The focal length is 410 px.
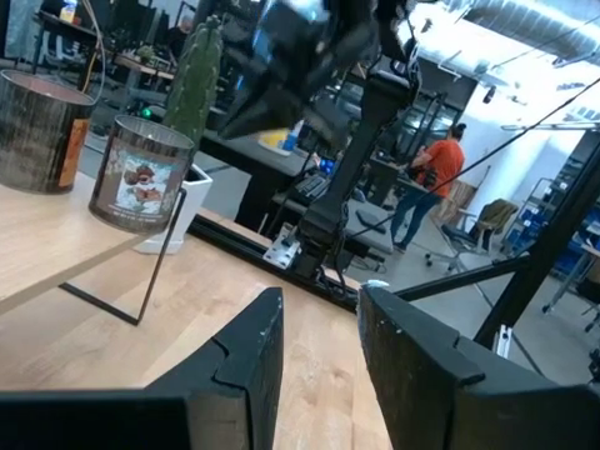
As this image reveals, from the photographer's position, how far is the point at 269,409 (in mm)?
80

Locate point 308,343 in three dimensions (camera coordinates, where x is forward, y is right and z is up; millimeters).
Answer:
(605, 12, -177)

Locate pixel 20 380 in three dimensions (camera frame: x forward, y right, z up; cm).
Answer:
(34.0, -24.6, -13.7)

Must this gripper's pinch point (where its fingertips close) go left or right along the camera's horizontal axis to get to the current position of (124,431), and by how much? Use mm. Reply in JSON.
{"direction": "left", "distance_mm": 21}

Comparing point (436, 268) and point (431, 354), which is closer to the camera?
point (431, 354)

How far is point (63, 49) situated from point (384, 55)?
4369mm

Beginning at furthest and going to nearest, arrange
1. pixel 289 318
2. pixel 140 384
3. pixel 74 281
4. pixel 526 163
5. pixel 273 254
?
pixel 526 163 > pixel 273 254 > pixel 289 318 > pixel 74 281 > pixel 140 384

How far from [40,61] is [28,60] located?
0.124 metres

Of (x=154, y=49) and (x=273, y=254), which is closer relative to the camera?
(x=273, y=254)

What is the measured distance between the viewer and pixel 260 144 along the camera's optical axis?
1.251 meters

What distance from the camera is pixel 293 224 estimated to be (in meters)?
1.117

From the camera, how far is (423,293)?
0.758 metres

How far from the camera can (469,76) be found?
5.474 metres

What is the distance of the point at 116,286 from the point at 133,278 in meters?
0.038

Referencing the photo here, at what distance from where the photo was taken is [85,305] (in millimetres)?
468

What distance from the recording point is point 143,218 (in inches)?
14.63

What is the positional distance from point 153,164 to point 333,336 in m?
0.424

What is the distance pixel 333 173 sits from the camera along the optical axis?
2.484 ft

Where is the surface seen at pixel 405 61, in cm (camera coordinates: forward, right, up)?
(63.9, 16.4, 25.4)

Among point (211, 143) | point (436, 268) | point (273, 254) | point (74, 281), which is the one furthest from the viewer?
point (436, 268)

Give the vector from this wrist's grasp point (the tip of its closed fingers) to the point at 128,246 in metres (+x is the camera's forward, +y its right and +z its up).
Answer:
(0.242, -0.158, 0.001)

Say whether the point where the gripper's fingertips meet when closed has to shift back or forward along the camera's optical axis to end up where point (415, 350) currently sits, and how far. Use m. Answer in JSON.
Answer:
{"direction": "back", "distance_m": 0.038}

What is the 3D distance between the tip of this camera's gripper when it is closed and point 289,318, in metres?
0.558

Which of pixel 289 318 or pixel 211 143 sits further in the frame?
pixel 211 143

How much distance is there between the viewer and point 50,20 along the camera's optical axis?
3.730m

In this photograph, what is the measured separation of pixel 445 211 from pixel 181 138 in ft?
18.691

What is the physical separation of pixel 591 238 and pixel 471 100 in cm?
228.9
